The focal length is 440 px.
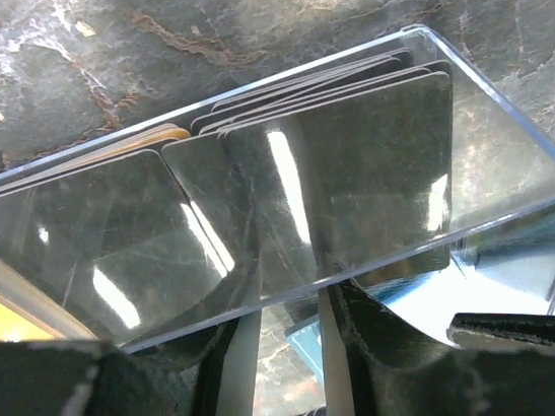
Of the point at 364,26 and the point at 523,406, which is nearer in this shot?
the point at 523,406

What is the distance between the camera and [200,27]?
0.330ft

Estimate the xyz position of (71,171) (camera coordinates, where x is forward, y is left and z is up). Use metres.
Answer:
(0.115, 0.053, 0.009)

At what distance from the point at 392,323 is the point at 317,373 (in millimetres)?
178

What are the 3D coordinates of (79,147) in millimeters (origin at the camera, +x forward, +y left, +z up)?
(116, 51, 16)

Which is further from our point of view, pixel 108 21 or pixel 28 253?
pixel 28 253

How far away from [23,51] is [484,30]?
0.372 ft

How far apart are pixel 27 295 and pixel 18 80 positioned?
0.058 m

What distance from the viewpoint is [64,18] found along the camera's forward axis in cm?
9.3

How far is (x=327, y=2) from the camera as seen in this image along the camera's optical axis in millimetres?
102

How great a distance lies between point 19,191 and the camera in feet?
0.383

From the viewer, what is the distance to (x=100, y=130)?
0.115 m

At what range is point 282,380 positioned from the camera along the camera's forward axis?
26.5 cm

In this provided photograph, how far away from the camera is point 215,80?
0.364 feet

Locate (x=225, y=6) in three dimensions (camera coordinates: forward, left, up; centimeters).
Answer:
(9.8, 1.1, 4.5)

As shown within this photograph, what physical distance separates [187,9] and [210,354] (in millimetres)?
73

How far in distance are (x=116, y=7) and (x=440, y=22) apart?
0.258 ft

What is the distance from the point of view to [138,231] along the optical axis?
0.378ft

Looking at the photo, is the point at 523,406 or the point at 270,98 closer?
the point at 523,406

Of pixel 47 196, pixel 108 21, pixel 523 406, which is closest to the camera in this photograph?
pixel 523 406

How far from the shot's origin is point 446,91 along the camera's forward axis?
98 mm

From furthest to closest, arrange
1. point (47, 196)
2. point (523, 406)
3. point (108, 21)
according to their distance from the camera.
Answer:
point (47, 196) > point (108, 21) > point (523, 406)

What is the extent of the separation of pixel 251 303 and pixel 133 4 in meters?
0.069
